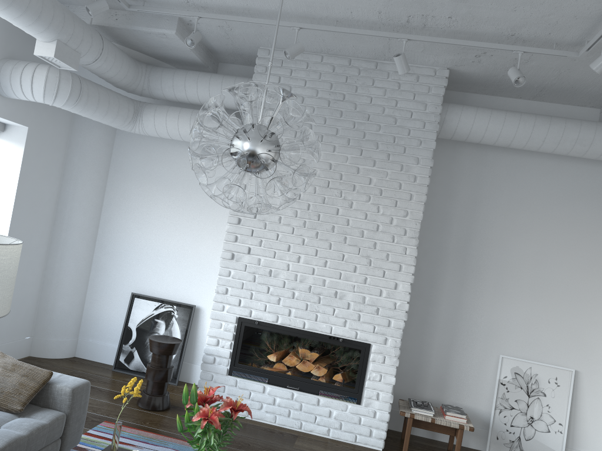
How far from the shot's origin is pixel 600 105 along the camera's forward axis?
4.61m

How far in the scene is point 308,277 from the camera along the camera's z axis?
175 inches

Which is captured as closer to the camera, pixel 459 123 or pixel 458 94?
pixel 459 123

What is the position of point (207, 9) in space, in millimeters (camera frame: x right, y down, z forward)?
(-723, -1667, 4023)

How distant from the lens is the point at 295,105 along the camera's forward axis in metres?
2.26

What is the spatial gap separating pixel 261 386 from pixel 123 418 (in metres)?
1.12

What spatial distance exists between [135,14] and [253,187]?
173cm

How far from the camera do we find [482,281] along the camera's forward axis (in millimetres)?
4785

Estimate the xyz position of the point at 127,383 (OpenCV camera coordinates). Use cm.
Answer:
(-162, 147, 485)

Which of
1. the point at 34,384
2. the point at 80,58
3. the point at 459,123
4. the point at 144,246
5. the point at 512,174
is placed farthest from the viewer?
the point at 144,246

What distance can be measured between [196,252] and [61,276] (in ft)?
4.43

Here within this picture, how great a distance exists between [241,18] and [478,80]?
2092 mm

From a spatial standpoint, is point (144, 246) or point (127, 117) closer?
point (127, 117)

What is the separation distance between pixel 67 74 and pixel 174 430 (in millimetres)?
2946

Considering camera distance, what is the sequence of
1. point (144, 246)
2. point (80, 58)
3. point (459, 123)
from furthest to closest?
point (144, 246) > point (459, 123) > point (80, 58)

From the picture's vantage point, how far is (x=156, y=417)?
4169 mm

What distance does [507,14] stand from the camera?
129 inches

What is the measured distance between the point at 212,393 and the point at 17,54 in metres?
3.63

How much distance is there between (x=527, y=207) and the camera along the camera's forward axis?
4756 mm

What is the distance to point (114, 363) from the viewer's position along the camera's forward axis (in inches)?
202

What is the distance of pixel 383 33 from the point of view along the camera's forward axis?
3738mm

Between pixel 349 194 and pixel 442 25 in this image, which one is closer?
pixel 442 25

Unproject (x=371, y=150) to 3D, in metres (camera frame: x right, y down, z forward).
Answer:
(0.60, -0.64, 4.42)
